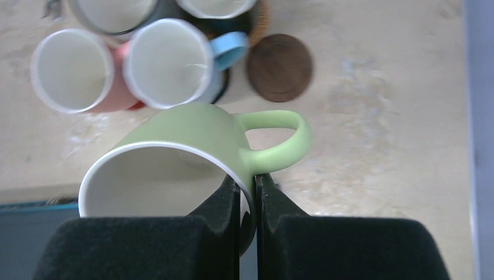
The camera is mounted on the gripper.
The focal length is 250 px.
To reach the cork coaster seen at (278, 58), which way would the white mug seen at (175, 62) need to slide across the image, right or left?
Answer: Right
Which way along the image's horizontal axis does the green cup need to go to meet the cork coaster seen at (278, 58)? Reply with left or right.
Answer: Right
in the photo, does the cork coaster seen at (278, 58) have to go down or up to get to the green cup?
Answer: Down
